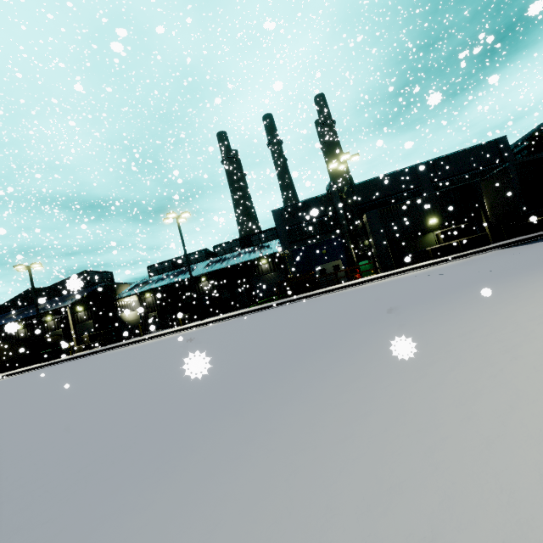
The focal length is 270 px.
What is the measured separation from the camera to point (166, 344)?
12.1m

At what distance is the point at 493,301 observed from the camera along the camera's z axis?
3756mm

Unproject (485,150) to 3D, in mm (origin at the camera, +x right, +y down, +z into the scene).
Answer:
(21995, -12413, 27875)

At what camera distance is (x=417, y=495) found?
104cm

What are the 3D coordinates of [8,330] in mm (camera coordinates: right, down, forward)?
(-4052, 907, 4176)

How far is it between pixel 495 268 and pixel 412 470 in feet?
27.7

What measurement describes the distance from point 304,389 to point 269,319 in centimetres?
821

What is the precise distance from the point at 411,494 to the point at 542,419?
2.54 feet

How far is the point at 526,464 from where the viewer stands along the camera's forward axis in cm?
104

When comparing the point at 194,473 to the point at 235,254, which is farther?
the point at 235,254

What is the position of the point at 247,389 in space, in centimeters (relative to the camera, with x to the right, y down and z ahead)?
(-25, 123, 285)

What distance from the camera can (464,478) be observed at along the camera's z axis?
1.05m

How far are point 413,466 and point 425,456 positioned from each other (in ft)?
0.27

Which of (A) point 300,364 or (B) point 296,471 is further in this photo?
(A) point 300,364

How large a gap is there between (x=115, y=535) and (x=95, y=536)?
0.40 feet

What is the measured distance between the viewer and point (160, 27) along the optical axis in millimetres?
5199

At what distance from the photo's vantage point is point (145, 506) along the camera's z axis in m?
1.40

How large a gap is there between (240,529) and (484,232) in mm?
25516

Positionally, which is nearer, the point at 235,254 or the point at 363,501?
the point at 363,501

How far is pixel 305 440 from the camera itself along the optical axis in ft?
5.26

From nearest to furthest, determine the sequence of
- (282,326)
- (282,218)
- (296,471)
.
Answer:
1. (296,471)
2. (282,326)
3. (282,218)

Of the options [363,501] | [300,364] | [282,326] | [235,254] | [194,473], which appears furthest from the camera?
[235,254]

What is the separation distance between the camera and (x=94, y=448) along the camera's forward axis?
7.66 ft
